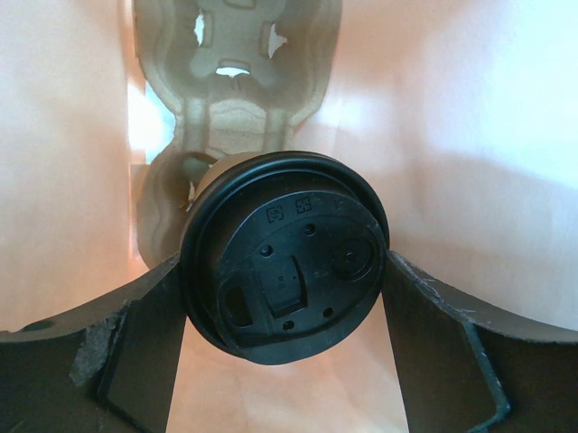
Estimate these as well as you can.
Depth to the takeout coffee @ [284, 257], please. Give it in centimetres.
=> Somewhere near 11.2 cm.
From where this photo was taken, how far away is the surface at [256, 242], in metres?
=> That's 0.108 m.
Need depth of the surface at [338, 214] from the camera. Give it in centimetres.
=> Estimated at 11.6 cm.
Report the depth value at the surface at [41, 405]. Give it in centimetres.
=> Estimated at 5.9 cm.
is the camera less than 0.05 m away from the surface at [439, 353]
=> No.
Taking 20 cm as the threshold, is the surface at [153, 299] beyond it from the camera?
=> No.
